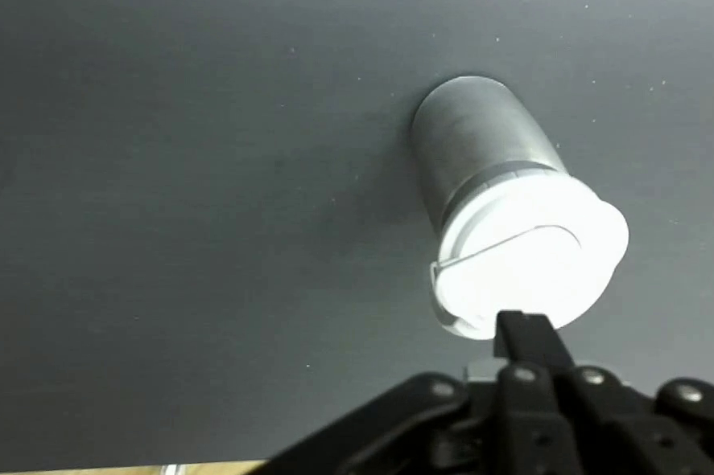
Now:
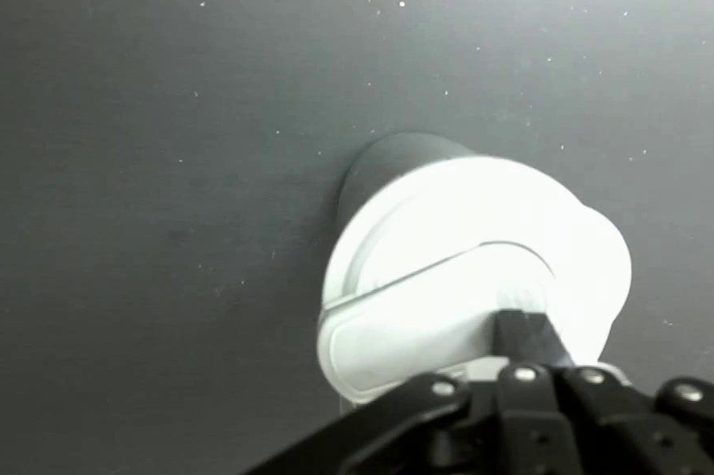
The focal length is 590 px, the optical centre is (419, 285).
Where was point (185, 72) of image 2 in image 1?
[283, 31]
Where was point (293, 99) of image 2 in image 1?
[371, 50]
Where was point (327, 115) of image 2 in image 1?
[399, 62]
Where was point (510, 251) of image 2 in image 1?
[558, 228]
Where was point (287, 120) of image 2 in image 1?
[366, 68]
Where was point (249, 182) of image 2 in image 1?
[336, 120]
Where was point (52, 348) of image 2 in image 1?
[189, 252]
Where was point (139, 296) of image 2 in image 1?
[253, 212]
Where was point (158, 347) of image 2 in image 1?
[269, 250]
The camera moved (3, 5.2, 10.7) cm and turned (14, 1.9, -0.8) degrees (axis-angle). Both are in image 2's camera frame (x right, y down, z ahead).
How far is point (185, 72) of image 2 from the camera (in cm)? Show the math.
Same point in image 1: (283, 31)
Lens distortion: small
With the camera's turn undone = (283, 31) rotated by (-14, -1.9, 0.8) degrees = (275, 185)
Parallax in y = 185 − 72 = 113 px
Pixels from centre = 185 − 285 = -100 px
Depth = (focal length × move down − pixels from centre × move ahead) / parallax = (590 × 5.2 − (-100) × 10.7) / 113 = (3068 − (-1070)) / 113 = 4138 / 113 = 36.6 cm
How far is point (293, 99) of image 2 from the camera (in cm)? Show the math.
Same point in image 1: (371, 50)
Lens distortion: small
With the camera's turn undone = (371, 50) rotated by (-14, -1.9, 0.8) degrees = (357, 204)
Parallax in y = 204 − 99 = 105 px
Pixels from centre = 204 − 285 = -81 px
Depth = (focal length × move down − pixels from centre × move ahead) / parallax = (590 × 5.2 − (-81) × 10.7) / 105 = (3068 − (-866.7)) / 105 = 3934.7 / 105 = 37.5 cm
